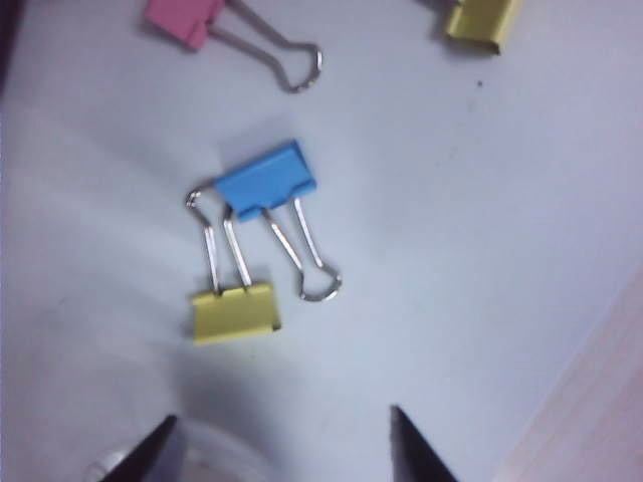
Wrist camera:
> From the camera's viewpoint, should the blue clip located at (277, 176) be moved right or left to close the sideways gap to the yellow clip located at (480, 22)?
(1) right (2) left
(1)
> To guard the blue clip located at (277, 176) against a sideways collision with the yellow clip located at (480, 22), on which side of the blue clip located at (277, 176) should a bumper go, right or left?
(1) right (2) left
(1)
